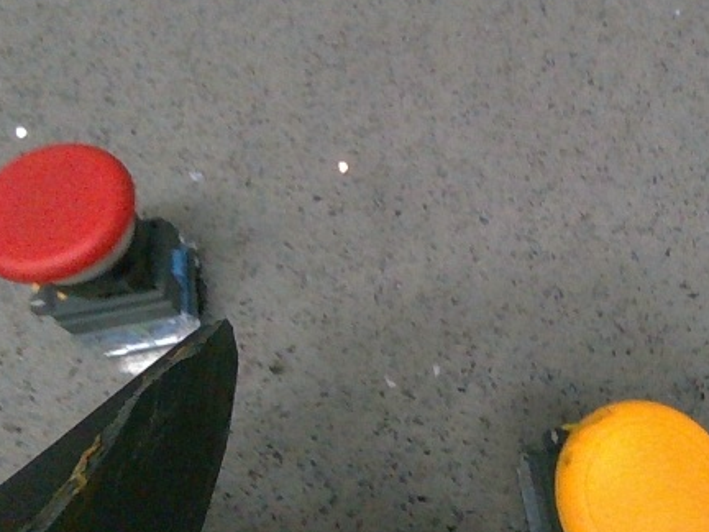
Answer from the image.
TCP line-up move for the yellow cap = right by 1.1 in, then down by 1.6 in
